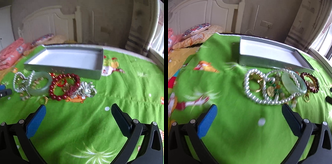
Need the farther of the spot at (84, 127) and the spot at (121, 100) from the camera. The spot at (121, 100).
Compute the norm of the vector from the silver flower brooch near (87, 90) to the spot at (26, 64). Approx. 24.8 cm.
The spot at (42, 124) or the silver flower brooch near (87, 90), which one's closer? The spot at (42, 124).
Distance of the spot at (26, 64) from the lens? Approx. 23.3 cm.
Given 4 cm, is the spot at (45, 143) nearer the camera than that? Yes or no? No.
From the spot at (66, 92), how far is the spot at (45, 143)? Approx. 11.2 cm.
